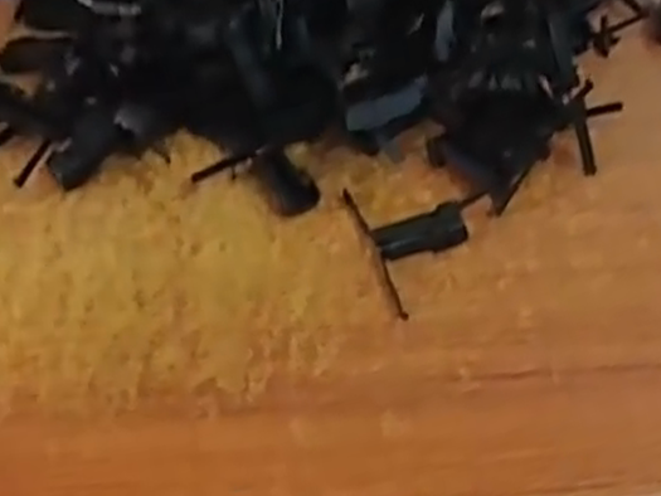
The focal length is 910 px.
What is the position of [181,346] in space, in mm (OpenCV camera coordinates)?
(-69, 46, 430)

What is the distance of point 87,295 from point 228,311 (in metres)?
0.069

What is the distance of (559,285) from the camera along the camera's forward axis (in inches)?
17.40

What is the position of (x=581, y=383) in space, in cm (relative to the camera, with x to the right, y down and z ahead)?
(11.4, 6.2, 40.6)

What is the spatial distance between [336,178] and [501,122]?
0.306ft

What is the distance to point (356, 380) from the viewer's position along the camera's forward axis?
41.4cm

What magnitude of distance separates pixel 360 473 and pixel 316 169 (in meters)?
0.183

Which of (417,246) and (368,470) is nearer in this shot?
(368,470)

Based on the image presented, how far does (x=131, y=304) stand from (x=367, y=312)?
0.114m

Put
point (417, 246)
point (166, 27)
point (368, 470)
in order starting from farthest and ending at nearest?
point (166, 27) > point (417, 246) > point (368, 470)

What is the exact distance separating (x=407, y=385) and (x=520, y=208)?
0.123 metres

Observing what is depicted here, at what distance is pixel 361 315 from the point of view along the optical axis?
0.436 m

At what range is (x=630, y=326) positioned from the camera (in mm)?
424

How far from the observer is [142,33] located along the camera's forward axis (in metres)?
0.525

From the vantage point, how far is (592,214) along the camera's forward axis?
0.471m

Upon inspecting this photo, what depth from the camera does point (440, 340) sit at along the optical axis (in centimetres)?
42.6

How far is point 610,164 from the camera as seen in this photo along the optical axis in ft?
1.615

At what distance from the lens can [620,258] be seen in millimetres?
451

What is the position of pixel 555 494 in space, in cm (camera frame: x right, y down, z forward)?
(9.5, 10.4, 37.8)

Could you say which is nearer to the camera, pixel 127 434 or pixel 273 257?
pixel 127 434

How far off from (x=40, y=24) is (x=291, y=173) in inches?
8.01

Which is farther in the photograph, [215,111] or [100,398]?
[215,111]

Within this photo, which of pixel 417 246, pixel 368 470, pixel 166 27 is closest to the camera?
pixel 368 470
